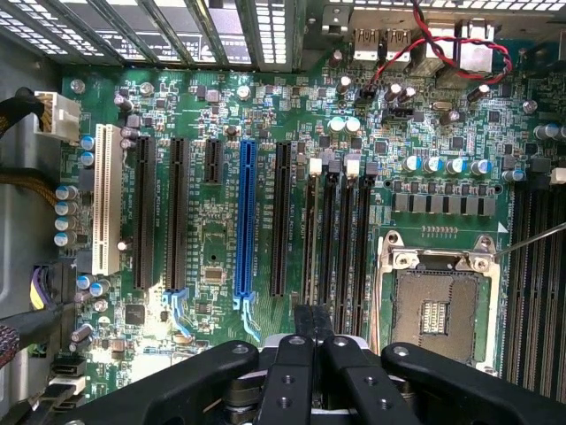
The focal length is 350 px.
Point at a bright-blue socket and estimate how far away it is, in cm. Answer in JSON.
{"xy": [247, 221], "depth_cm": 20.4}
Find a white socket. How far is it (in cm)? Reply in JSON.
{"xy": [105, 199], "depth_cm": 19.3}
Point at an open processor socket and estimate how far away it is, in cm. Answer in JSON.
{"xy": [438, 305], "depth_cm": 20.7}
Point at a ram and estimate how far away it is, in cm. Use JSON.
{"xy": [329, 257], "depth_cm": 20.5}
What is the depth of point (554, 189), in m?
0.192
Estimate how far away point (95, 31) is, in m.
0.167
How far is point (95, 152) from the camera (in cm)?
19.1
